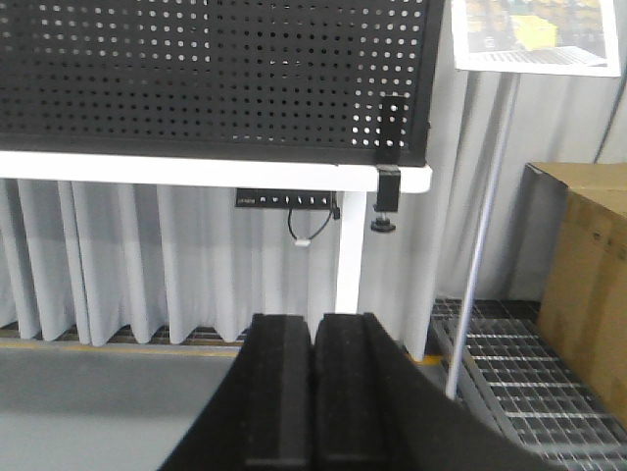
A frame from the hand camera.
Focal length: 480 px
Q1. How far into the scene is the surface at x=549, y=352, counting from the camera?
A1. 1.37 meters

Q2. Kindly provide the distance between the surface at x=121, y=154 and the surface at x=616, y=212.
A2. 1.08 meters

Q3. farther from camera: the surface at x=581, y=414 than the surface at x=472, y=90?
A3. nope

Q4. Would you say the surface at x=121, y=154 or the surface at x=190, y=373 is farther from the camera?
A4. the surface at x=190, y=373

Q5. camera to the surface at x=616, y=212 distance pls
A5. 1.14 meters

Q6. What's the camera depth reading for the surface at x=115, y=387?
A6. 1.44 meters

